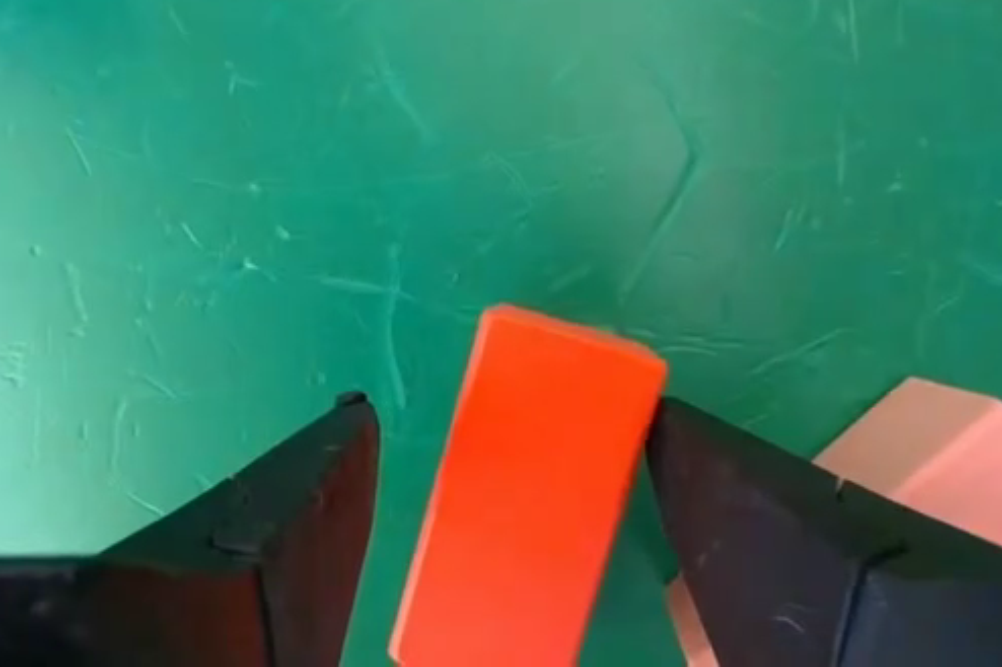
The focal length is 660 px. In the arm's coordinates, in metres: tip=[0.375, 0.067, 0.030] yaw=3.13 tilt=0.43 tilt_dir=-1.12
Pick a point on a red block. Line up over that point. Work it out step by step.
Red block: at (524, 485)
Spot straight below the gripper: (516, 422)
Gap right in the image ≈ 0.002 m
Gap up in the image ≈ -0.008 m
Image right, in the arm's axes = (cos(yaw), sin(yaw)) = (cos(3.13), sin(3.13)) = (-1.000, 0.012)
Image up, in the arm's axes = (-sin(yaw), cos(yaw)) = (-0.012, -1.000)
Move = gap right × image right + gap up × image up = 0.002 × (-1.000, 0.012) + (-0.008) × (-0.012, -1.000) = (-0.002, 0.008) m
Target = tip + move = (0.375, 0.067) + (-0.002, 0.008) = (0.373, 0.075) m
Distance to move = √((-0.002)² + 0.008²) = 0.008 m
Lined up before the move (within 0.02 m)? 0.008 < 0.02, so yes
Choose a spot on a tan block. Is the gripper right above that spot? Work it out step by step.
Tan block: at (966, 469)
Spot straight below the gripper: (516, 422)
Gap right in the image ≈ 0.065 m
Gap up in the image ≈ -0.005 m
Image right, in the arm's axes = (cos(yaw), sin(yaw)) = (cos(3.13), sin(3.13)) = (-1.000, 0.012)
Image up, in the arm's axes = (-sin(yaw), cos(yaw)) = (-0.012, -1.000)
Move = gap right × image right + gap up × image up = 0.065 × (-1.000, 0.012) + (-0.005) × (-0.012, -1.000) = (-0.065, 0.006) m
Target = tip + move = (0.375, 0.067) + (-0.065, 0.006) = (0.310, 0.073) m
Distance to move = √((-0.065)² + 0.006²) = 0.065 m
Lined up (within 0.02 m)? 0.065 ≥ 0.02, so no
